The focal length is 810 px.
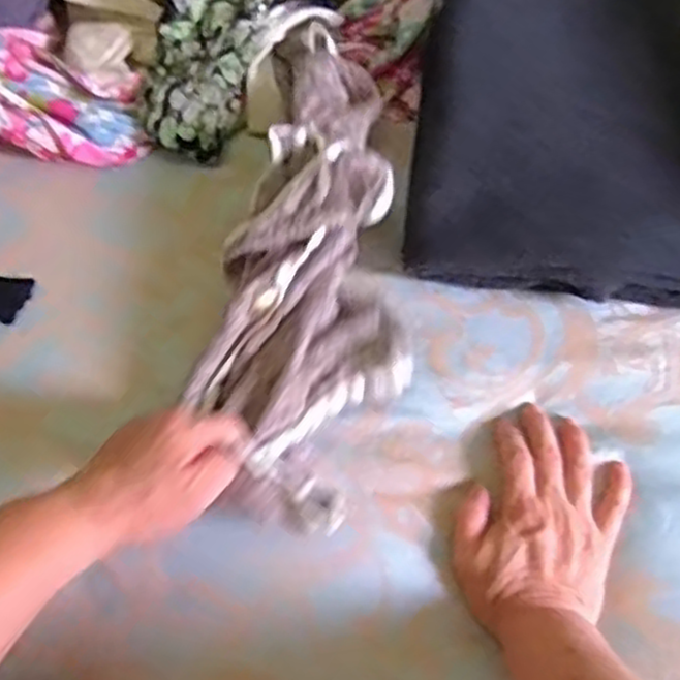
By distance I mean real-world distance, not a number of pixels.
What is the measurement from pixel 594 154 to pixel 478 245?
0.434ft

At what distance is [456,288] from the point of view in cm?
66.1

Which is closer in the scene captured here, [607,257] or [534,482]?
[534,482]

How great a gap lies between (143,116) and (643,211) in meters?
0.428

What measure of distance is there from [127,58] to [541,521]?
55.0 centimetres

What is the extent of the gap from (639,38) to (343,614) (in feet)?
1.833

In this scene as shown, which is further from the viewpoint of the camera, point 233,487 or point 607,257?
point 607,257

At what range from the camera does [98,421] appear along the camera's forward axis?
61.1 cm

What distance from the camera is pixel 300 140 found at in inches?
25.49

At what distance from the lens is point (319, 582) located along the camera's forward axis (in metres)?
0.551

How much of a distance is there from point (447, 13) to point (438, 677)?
55.8 centimetres

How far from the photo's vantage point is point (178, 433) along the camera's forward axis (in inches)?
19.32

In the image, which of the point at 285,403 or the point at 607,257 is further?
the point at 607,257

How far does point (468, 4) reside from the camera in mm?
702

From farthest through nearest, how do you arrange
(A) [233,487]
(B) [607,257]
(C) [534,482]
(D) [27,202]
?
(D) [27,202] > (B) [607,257] > (C) [534,482] > (A) [233,487]

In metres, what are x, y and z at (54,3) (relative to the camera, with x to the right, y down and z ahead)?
(-0.276, -0.325, 0.775)

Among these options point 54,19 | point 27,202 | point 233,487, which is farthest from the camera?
point 54,19

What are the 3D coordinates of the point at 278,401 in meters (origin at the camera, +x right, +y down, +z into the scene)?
(-0.043, 0.043, 0.558)

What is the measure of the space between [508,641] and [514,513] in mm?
84

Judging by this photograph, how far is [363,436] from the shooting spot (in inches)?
23.40

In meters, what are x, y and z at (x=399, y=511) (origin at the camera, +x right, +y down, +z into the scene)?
(0.043, 0.122, 0.577)

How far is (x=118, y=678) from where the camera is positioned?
21.33 inches

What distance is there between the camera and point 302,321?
0.599m
